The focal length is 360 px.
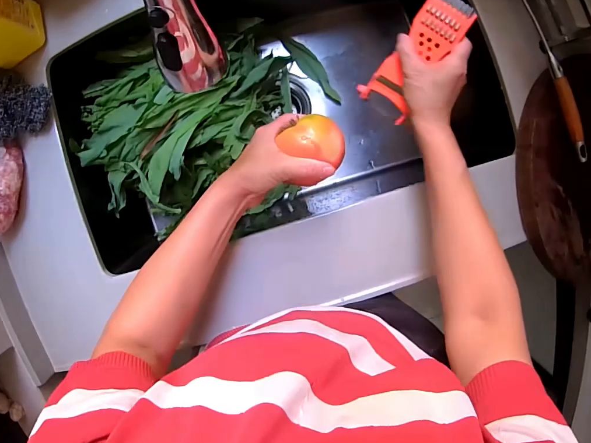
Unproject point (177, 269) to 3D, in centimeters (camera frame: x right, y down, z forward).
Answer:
(-11.4, 4.6, 33.3)

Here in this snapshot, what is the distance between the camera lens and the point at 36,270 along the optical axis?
0.437m

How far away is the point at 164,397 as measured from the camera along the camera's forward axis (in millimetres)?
211

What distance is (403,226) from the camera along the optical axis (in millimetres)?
444

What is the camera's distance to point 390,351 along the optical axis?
0.318m

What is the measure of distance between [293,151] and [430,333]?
285 millimetres

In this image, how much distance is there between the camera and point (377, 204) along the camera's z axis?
0.439 m

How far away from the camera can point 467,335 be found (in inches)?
11.65

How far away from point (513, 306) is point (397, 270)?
0.179 m

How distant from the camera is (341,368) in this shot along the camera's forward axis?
10.45 inches

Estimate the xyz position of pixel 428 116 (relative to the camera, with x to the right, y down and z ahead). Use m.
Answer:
(0.138, -0.109, 0.342)

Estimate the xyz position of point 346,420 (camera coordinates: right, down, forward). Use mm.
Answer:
(36, 131, 210)

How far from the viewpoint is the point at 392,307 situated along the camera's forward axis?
44.7 centimetres

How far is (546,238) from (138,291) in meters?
0.512

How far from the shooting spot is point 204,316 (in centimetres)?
44.9

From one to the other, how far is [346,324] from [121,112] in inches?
17.64
